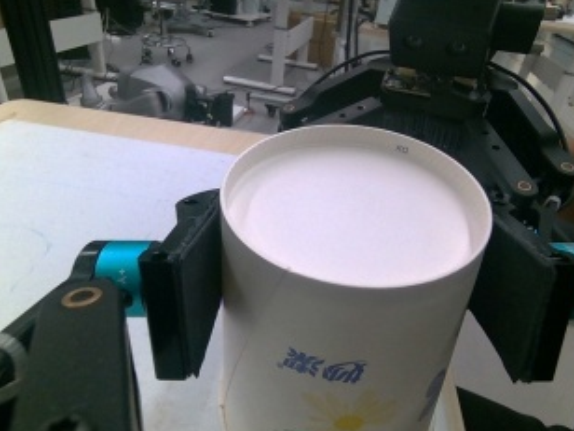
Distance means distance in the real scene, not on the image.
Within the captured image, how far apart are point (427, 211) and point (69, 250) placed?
0.32 metres

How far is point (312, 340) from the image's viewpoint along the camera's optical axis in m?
0.08

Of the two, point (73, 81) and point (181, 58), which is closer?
point (73, 81)

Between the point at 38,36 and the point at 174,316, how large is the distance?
136.1cm

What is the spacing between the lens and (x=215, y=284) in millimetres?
93

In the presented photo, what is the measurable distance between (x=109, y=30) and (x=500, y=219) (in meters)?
3.97

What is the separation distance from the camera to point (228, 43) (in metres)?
3.71

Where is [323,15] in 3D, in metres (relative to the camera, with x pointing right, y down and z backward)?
(0.287, -1.563, -3.145)

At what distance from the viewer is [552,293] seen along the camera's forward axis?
73mm

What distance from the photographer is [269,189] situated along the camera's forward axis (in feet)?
0.31

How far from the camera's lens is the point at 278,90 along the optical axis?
2.59 metres

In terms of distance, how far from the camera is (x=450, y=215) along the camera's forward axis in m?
0.09

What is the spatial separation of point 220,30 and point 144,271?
4532mm

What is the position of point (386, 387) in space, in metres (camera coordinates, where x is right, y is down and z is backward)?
(0.020, 0.035, -0.081)

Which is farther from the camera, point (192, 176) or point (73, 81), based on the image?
point (73, 81)

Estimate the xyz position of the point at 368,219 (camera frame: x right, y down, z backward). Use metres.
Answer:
(0.017, 0.001, -0.086)

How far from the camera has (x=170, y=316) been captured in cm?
7.9

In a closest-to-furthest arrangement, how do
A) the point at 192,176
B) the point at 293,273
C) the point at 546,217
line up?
the point at 293,273
the point at 546,217
the point at 192,176

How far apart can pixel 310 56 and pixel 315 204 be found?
11.226 feet

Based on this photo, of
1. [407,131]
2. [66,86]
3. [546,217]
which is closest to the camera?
[546,217]

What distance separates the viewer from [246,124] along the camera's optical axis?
7.180 feet

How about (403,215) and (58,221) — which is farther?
(58,221)

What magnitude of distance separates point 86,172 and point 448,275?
0.44 metres
